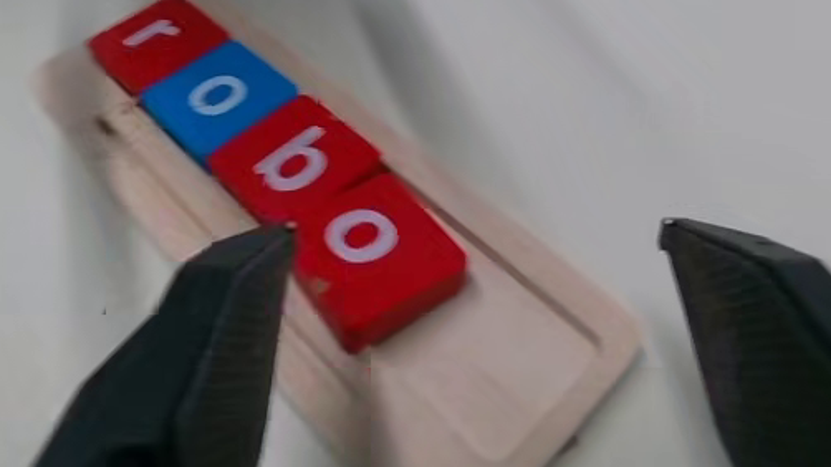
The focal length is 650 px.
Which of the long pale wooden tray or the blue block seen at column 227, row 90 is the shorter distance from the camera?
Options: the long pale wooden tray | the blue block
the long pale wooden tray

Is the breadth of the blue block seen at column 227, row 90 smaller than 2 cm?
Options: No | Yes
No

